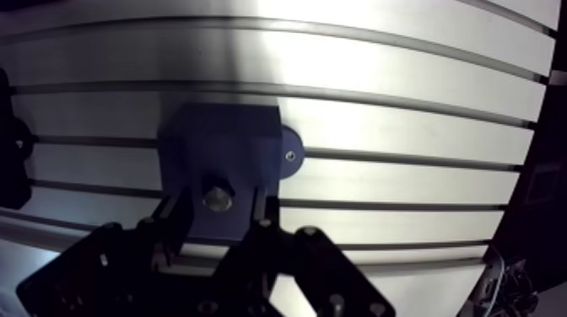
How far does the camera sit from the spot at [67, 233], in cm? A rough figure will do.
30 centimetres.

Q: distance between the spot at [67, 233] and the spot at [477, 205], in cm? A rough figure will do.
Estimated: 45 centimetres.

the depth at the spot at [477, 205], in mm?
303 millimetres from the camera.

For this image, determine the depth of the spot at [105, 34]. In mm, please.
211 millimetres.

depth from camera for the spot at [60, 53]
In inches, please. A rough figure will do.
It's about 8 inches away.

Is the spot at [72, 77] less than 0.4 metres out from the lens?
Yes

